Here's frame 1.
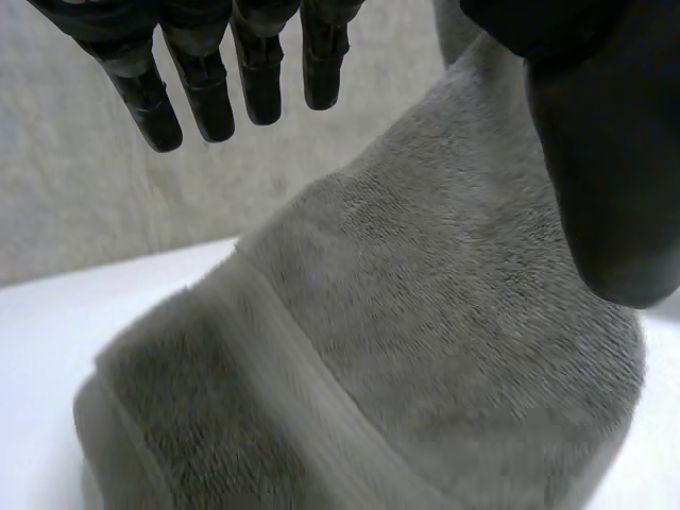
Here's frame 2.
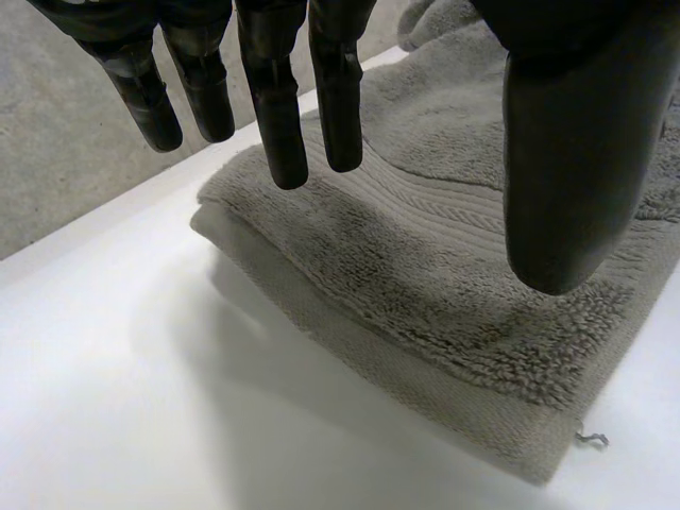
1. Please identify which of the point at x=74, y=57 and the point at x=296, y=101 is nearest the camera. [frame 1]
The point at x=74, y=57.
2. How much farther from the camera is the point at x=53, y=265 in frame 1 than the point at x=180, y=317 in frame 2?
12.6 in.
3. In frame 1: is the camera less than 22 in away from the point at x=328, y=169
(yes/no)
No.
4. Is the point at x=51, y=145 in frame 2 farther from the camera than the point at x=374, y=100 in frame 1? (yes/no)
No.
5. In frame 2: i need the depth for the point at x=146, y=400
6.9 in.
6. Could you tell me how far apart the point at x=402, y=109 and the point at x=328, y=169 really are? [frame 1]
8.2 in.
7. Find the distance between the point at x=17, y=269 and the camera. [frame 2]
17.3 in.
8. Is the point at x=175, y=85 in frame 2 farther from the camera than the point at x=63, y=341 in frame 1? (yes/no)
Yes.
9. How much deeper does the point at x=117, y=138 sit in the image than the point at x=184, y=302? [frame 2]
12.5 in.
